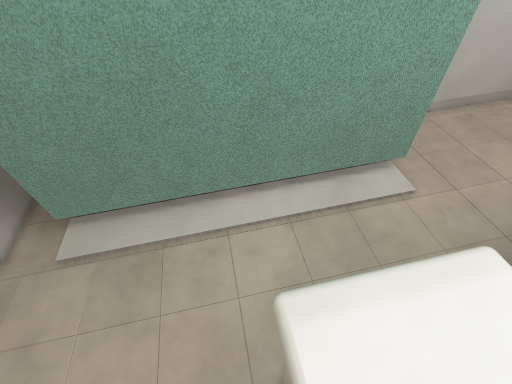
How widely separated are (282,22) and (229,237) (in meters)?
0.863

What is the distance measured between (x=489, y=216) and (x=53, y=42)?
5.949 feet

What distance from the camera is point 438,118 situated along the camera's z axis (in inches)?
70.83

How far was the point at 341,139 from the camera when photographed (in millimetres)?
1171

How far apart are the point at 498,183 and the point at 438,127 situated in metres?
0.538

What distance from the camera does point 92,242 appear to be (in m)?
1.184

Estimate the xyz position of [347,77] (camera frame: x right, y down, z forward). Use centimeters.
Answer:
(34.2, -42.7, 96.1)

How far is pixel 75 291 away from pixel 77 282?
0.130ft

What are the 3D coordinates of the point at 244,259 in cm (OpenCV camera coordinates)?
(-5.0, 29.3, 111.8)

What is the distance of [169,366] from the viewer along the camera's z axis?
860 mm

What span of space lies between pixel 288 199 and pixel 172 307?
0.711m

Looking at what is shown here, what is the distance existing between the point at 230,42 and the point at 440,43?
0.772 metres

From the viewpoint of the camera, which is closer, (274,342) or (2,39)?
(2,39)

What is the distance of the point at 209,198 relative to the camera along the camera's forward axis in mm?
1340

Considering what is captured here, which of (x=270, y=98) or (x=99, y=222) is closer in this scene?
(x=270, y=98)

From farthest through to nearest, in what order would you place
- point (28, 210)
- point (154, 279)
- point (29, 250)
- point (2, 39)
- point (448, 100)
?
point (448, 100) → point (28, 210) → point (29, 250) → point (154, 279) → point (2, 39)

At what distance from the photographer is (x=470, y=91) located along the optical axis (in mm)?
1808

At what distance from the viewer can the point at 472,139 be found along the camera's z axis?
162.1 centimetres

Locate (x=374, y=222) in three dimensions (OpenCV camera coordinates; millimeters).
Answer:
(562, 145, 1221)

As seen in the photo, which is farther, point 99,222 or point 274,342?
point 99,222

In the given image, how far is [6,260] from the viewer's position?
1167mm

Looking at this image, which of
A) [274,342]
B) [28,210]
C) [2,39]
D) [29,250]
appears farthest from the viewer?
[28,210]

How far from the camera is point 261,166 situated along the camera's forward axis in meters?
1.187
